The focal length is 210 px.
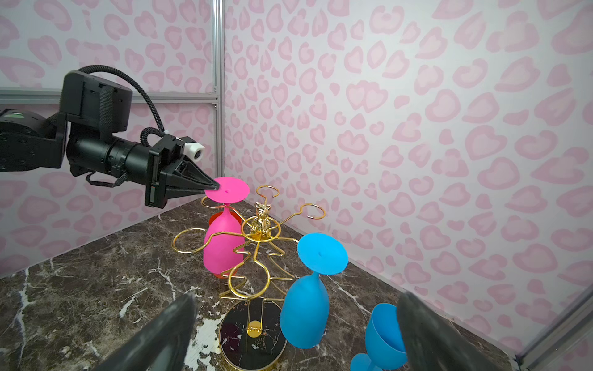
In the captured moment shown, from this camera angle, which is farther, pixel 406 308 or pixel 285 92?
pixel 285 92

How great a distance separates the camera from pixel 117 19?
57.7cm

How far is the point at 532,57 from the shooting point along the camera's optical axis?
416 mm

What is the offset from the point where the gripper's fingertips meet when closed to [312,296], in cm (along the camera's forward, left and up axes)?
(23.2, -2.9, -11.1)

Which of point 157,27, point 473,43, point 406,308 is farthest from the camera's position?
point 157,27

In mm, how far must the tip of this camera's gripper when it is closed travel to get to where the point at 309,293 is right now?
257

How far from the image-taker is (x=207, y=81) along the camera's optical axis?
848mm

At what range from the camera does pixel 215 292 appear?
22.14 inches

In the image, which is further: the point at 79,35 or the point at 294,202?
the point at 294,202

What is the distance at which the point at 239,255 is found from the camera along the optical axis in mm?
416

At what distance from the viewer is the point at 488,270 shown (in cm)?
54.8

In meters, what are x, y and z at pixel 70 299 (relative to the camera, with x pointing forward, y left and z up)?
(0.491, 0.532, -0.251)

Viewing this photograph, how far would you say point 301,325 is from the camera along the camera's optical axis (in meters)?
0.330

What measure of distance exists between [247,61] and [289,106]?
24.6 centimetres

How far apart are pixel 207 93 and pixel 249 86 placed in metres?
0.182

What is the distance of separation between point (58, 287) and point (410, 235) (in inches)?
37.38

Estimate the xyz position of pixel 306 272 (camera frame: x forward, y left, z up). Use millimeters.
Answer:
(666, -38, -258)

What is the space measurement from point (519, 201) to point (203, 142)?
1.055 metres

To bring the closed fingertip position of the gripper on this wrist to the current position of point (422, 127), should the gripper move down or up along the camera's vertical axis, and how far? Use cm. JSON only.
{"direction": "up", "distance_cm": 19.6}

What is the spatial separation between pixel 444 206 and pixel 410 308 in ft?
1.975

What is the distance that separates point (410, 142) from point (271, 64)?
527 millimetres

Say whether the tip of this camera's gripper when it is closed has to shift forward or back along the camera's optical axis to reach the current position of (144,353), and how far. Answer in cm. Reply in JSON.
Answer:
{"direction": "back", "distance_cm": 3.0}

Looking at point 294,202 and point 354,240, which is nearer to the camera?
point 354,240

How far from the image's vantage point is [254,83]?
2.621ft

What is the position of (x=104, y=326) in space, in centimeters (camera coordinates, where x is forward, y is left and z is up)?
(45.4, 41.7, -28.8)

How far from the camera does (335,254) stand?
0.307m

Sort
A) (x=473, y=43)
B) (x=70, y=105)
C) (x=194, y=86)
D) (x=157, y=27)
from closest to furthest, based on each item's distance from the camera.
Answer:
(x=70, y=105)
(x=473, y=43)
(x=157, y=27)
(x=194, y=86)
